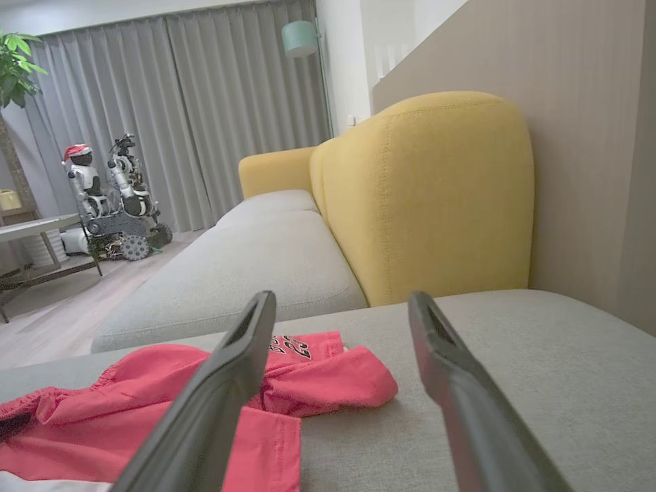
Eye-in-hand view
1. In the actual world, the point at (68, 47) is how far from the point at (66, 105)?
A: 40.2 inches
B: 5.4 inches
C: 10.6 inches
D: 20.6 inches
D: 20.6 inches
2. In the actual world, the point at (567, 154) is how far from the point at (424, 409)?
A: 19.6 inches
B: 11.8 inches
A: 19.6 inches
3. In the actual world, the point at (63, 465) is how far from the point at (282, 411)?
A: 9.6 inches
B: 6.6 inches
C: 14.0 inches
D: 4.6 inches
B: 6.6 inches
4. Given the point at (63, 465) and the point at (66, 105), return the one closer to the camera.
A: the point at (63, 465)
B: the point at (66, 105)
A: the point at (63, 465)
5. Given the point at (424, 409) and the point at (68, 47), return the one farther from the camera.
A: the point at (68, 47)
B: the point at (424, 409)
A: the point at (68, 47)
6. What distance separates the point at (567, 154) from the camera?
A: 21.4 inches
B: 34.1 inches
A: 21.4 inches
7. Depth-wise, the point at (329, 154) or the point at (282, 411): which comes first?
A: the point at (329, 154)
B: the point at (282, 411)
B: the point at (282, 411)
